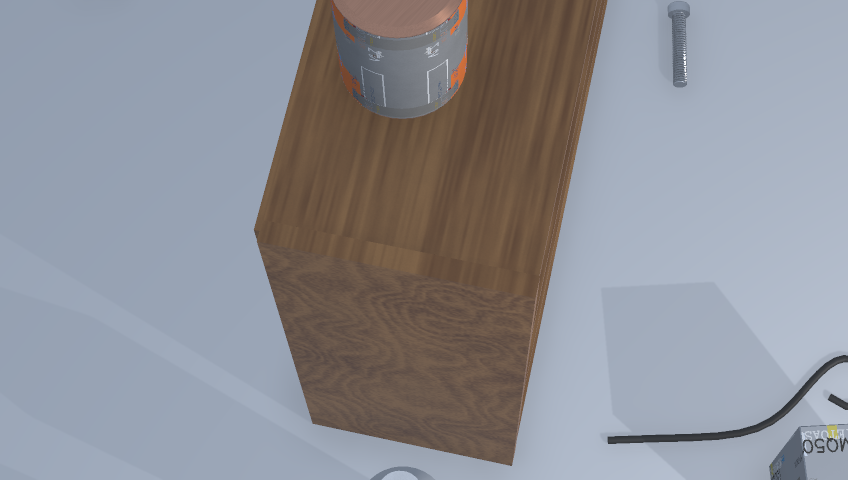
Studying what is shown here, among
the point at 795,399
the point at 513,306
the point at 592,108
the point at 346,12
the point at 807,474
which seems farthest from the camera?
the point at 592,108

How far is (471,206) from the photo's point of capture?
3.197 feet

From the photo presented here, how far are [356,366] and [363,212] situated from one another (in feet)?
0.718

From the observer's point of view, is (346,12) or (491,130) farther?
(491,130)

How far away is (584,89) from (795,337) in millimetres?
271

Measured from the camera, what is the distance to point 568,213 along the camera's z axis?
1.412 meters

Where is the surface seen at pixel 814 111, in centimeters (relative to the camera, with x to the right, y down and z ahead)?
(32.6, -10.7, 144.0)

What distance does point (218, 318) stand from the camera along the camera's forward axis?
54.52 inches

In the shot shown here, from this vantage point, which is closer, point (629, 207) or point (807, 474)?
point (807, 474)

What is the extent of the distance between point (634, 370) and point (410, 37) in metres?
0.542

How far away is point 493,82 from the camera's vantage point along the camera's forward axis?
3.285 feet

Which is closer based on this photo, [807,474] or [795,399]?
[807,474]

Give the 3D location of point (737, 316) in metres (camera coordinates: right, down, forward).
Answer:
(0.251, 0.061, 1.378)

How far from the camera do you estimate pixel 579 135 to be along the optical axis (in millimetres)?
1421

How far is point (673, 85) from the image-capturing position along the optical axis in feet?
4.734

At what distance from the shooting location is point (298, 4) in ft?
4.866

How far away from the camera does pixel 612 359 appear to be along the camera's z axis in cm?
136.7

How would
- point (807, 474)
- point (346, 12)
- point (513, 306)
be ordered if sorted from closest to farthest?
point (346, 12)
point (513, 306)
point (807, 474)

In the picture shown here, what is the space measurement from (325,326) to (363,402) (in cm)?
17.3

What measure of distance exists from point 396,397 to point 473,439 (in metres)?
0.094

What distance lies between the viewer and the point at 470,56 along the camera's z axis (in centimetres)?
100.7

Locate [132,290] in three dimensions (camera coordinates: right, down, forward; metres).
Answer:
(-0.236, 0.041, 1.394)

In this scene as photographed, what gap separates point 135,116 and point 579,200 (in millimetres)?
379
